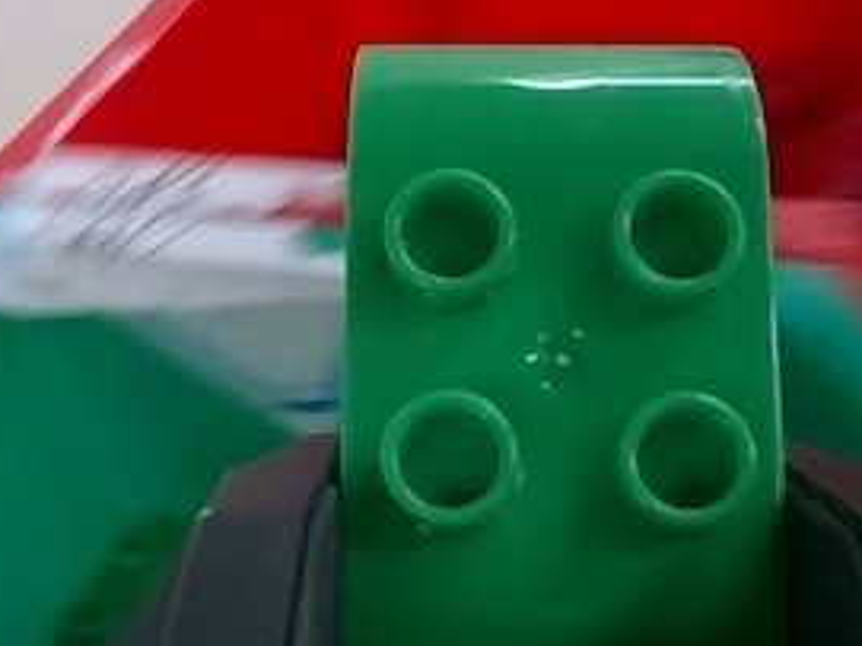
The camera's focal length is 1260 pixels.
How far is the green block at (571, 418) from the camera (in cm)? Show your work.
Real size ≈ 2.9 cm
Edges: (345, 418), (777, 418)
Apparent size = 777 - 345 = 432 px
Distance = focal length · real size / apparent size = 1260 · 2.9 / 432 = 8.5 cm
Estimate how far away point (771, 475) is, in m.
0.08
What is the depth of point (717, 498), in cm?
8.2
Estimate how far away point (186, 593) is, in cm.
6.9
